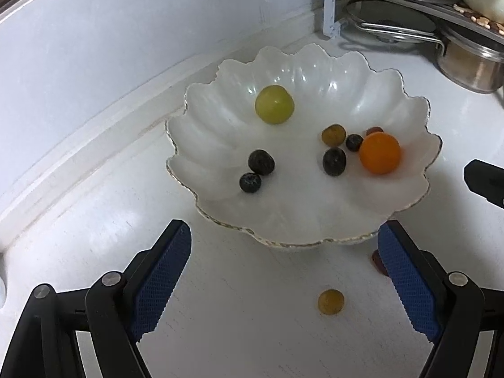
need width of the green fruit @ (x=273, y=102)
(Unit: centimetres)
4.5 cm.
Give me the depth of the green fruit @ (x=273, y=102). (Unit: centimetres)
31.6 cm.
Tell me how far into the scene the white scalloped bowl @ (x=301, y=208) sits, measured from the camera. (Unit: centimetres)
26.9 cm.
